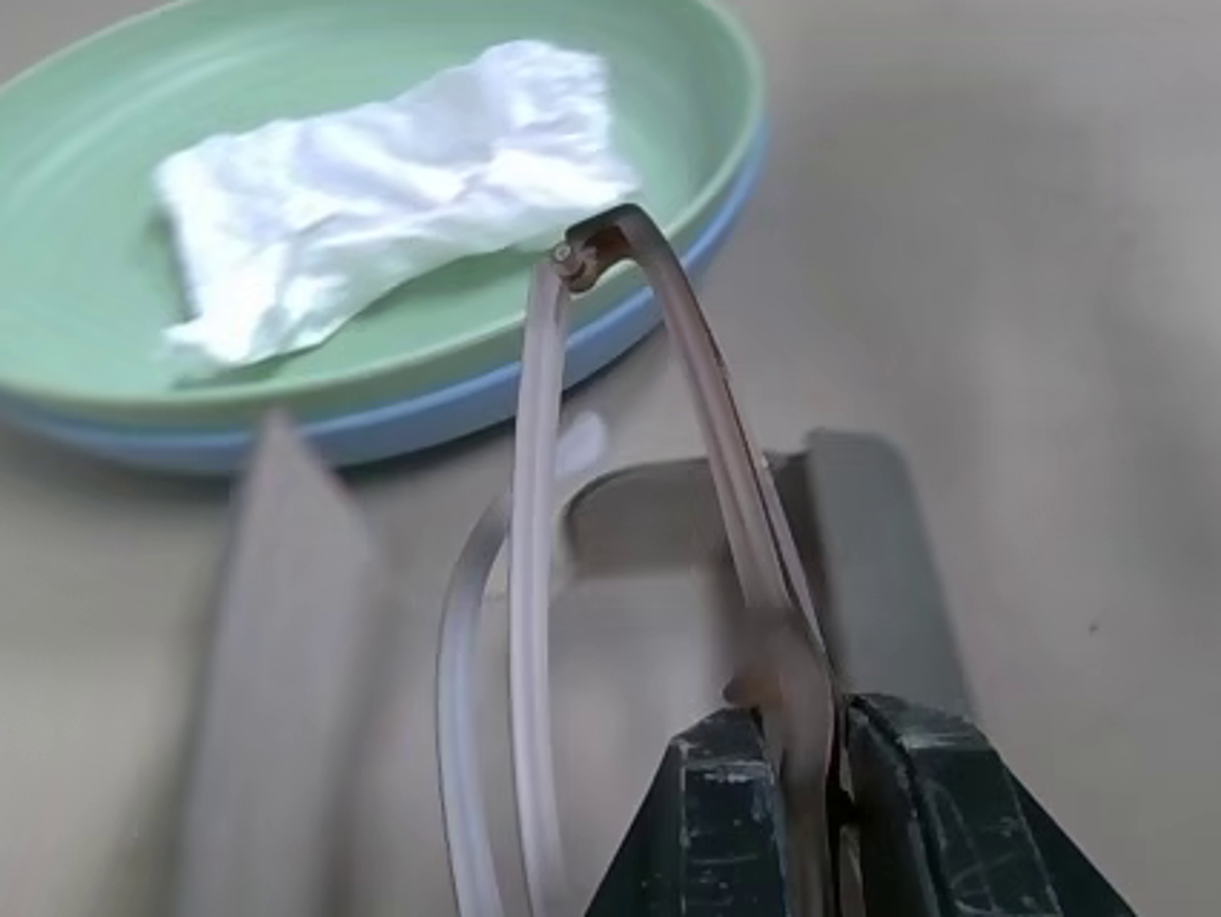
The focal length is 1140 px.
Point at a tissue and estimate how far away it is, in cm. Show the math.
Pixel: (308, 219)
Endpoints: (181, 267), (607, 131)
Apparent size = √((607 − 181)² + (267 − 131)²) = 447 px
Physical size ≈ 9.0 cm
Distance = focal length × physical size ÷ apparent size = 1140 × 9.0 ÷ 447 = 23.0 cm
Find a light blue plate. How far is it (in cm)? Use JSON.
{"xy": [396, 428], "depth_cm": 19.8}
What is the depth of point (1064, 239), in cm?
23.7
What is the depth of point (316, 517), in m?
0.189
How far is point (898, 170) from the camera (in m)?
0.256
